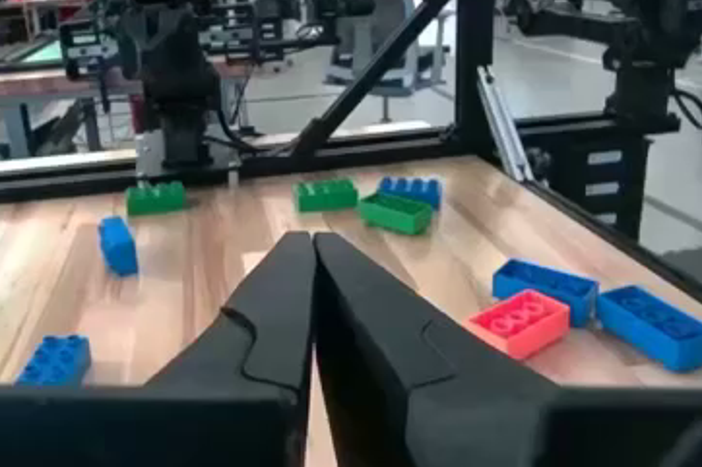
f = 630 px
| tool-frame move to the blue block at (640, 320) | right 222 millimetres; down 173 millimetres; forward 232 millimetres |
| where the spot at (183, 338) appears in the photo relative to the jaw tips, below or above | below |
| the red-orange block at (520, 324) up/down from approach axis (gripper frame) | down 179 millimetres |
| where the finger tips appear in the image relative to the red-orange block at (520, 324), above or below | above |
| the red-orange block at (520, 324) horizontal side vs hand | right |
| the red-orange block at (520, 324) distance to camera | 393 millimetres |
